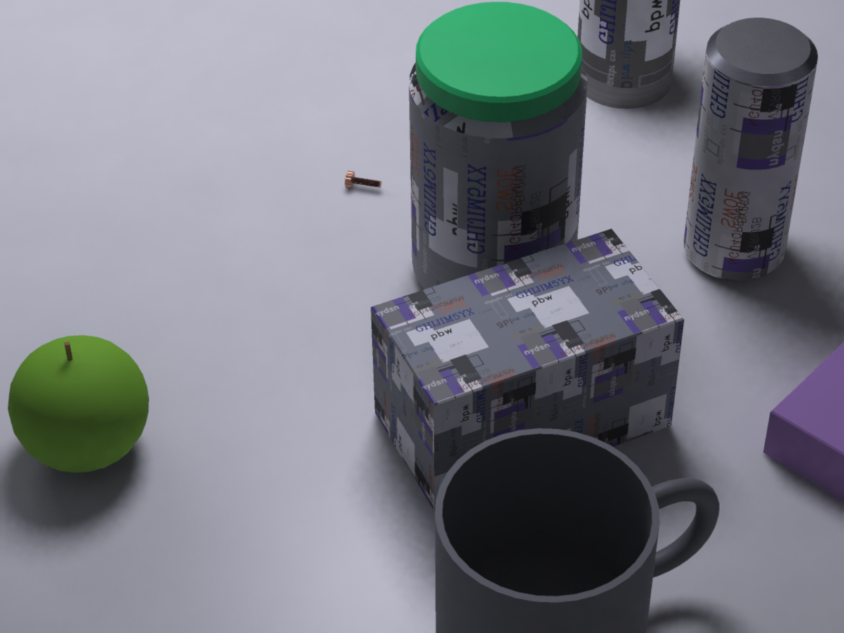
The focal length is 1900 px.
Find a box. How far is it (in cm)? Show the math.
Pixel: (526, 355)
Edges: (378, 417), (676, 310)
Apparent span = √((676 - 378)² + (417 - 310)²) = 317 px
True span ≈ 15.3 cm
Depth = focal length × true span / apparent span = 1900 × 15.3 / 317 = 91.7 cm
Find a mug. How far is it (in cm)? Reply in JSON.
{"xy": [555, 536], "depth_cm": 85.3}
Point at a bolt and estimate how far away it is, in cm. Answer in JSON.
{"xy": [359, 181], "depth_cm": 103.9}
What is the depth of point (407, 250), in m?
1.007
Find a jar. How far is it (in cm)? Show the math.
Pixel: (494, 138)
Edges: (410, 146), (583, 143)
Apparent span = √((583 - 410)² + (146 - 143)²) = 173 px
True span ≈ 8.3 cm
Depth = focal length × true span / apparent span = 1900 × 8.3 / 173 = 91.2 cm
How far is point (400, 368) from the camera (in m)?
0.858
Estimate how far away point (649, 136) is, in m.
1.073
